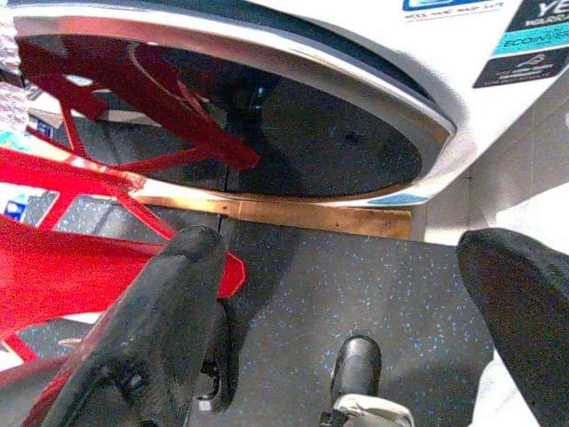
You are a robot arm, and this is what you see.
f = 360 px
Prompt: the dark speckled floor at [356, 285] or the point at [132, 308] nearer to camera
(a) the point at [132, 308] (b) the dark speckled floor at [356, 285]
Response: (a)

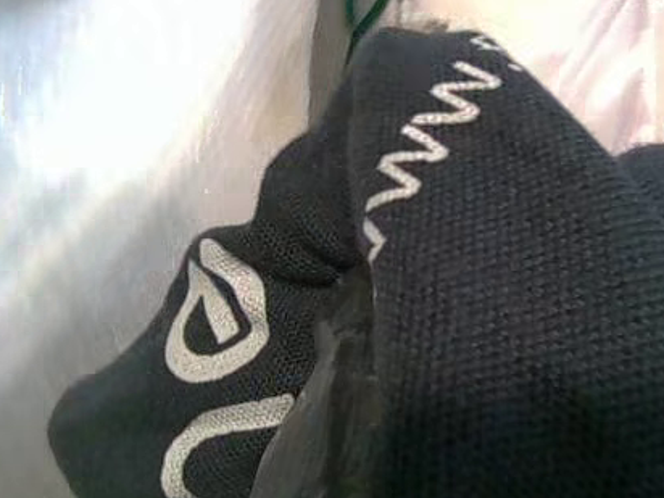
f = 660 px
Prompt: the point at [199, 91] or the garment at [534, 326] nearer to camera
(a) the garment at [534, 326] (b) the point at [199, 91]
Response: (a)

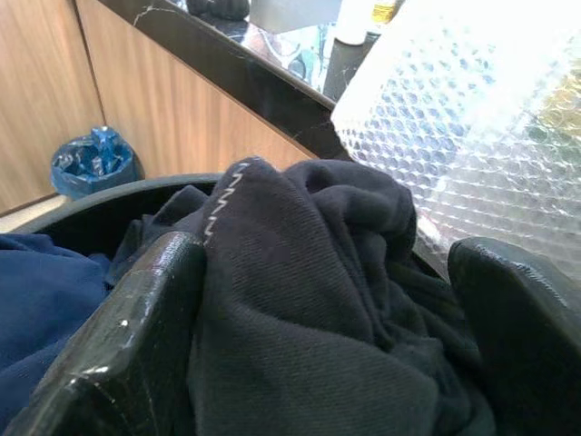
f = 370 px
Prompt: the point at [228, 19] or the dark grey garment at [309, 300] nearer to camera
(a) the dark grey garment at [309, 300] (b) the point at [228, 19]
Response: (a)

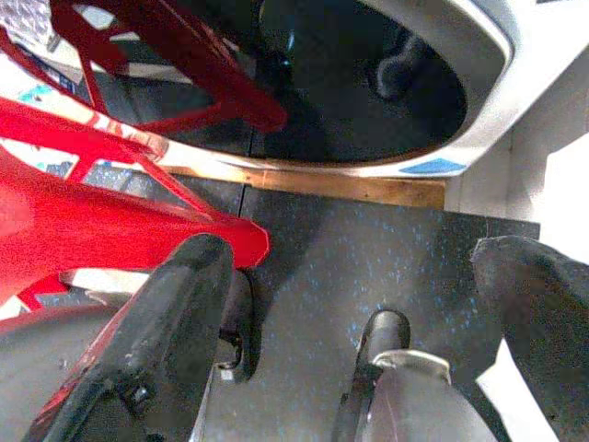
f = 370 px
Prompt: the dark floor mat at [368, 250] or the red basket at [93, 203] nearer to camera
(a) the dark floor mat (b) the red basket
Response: (b)

